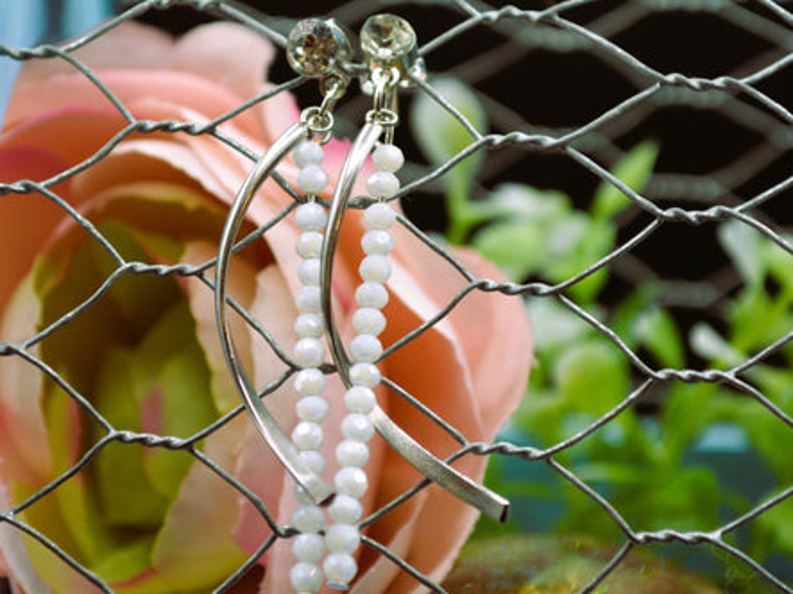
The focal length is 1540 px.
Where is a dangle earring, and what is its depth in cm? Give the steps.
Pixel: (317, 310)
Opposite edges: (333, 584), (339, 25)
Apparent span = √((339 - 333)² + (584 - 25)²) = 559 px
True span ≈ 6.8 cm
Depth = focal length · true span / apparent span = 1540 · 6.8 / 559 = 18.7 cm
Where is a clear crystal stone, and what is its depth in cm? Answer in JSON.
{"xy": [317, 47], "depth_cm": 18.9}
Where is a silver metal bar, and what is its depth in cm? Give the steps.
Pixel: (342, 358)
Opposite edges: (346, 158), (496, 519)
Apparent span = √((496 - 346)² + (519 - 158)²) = 391 px
True span ≈ 4.6 cm
Depth = focal length · true span / apparent span = 1540 · 4.6 / 391 = 18.1 cm
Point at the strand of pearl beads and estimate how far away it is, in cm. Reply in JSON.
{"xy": [308, 369], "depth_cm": 18.6}
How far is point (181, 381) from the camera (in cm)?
20.4
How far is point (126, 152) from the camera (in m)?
0.201
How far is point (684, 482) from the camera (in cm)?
23.9
